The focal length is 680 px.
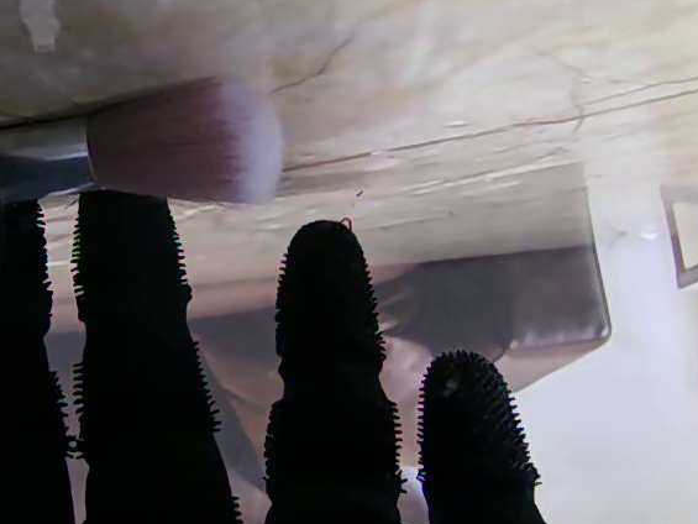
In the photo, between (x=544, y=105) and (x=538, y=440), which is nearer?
(x=544, y=105)

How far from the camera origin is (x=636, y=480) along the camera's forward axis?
2.034 ft

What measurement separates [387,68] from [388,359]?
0.506m

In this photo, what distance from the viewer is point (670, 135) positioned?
179 mm

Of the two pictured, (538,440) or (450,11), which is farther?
(538,440)

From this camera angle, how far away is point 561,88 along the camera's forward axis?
121 millimetres

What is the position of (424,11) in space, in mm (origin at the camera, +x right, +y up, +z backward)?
(8, 29, -80)

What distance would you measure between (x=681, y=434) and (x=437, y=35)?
0.625 m

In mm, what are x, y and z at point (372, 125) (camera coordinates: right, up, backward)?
(4, 25, -126)

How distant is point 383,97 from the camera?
0.359 feet

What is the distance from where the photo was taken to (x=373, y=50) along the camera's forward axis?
8.8cm

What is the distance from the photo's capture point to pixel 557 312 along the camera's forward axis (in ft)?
2.066

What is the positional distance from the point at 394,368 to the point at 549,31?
510 mm

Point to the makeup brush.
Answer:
(117, 156)

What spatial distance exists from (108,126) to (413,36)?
45 mm

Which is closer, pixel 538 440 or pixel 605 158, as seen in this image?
pixel 605 158

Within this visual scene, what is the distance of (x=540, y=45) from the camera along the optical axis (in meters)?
0.098

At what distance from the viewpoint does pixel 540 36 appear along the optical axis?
0.309 feet
